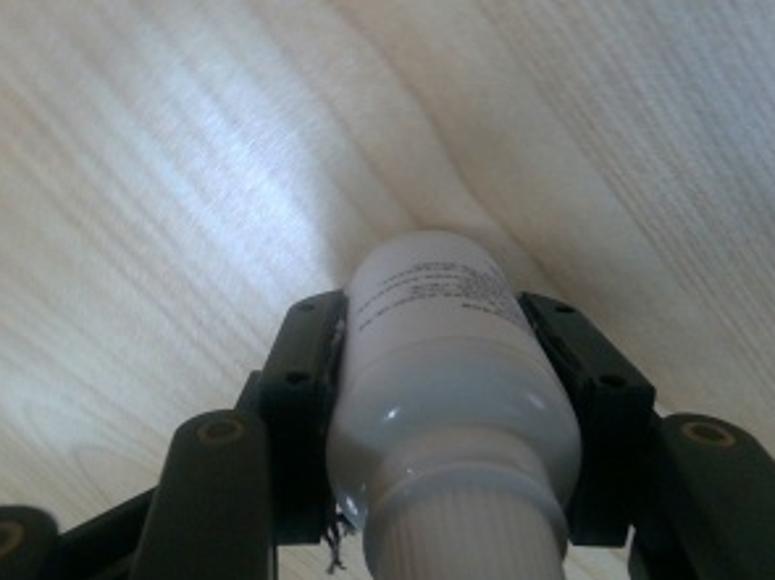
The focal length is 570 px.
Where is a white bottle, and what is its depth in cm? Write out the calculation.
Location: (453, 394)
Edges: (332, 430), (579, 430)
Size in the image = 579 - 332 = 247 px
True size: about 3.1 cm
Depth = focal length * true size / size in the image = 570 * 3.1 / 247 = 7.2 cm
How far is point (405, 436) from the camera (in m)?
0.068
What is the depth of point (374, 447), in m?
0.068
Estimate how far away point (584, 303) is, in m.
0.115
